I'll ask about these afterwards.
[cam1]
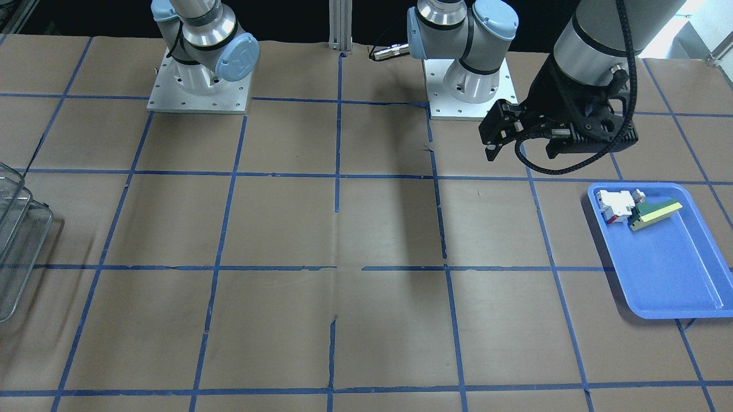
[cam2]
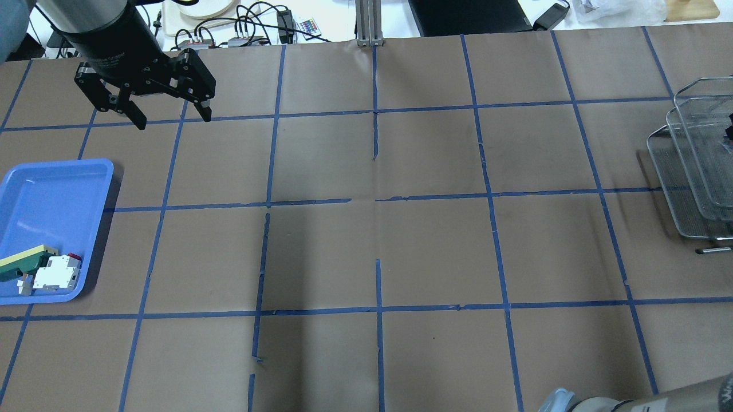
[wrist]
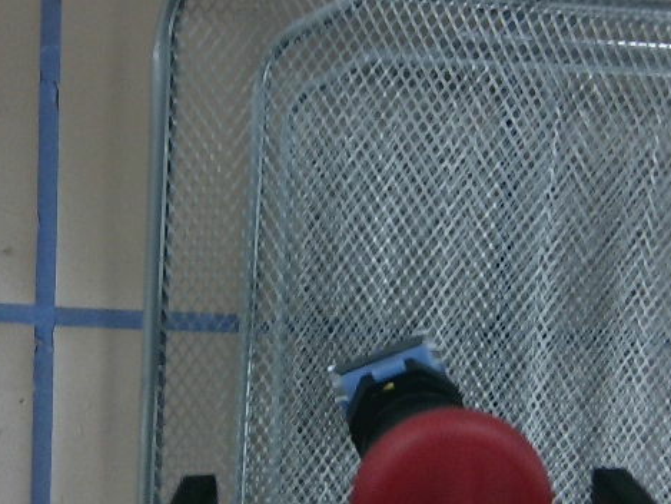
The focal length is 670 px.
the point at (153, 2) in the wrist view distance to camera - 33.6 cm.
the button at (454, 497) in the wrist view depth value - 12.1 cm.
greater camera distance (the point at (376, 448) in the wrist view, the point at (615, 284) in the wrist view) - The point at (615, 284) in the wrist view.
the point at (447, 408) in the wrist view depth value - 12.6 cm.
